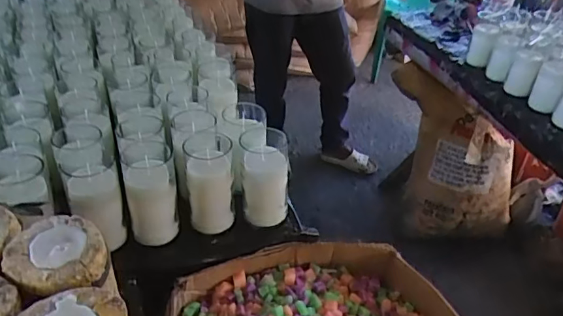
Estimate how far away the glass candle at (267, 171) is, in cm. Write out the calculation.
Opposite edges: (263, 128), (267, 227)
True size ≈ 14.6 cm
Apparent size = √((267 − 263)² + (227 − 128)²) = 99 px
Focal length ≈ 500 px
Distance from the camera = focal length × true size ÷ apparent size = 500 × 14.6 ÷ 99 = 73.7 cm
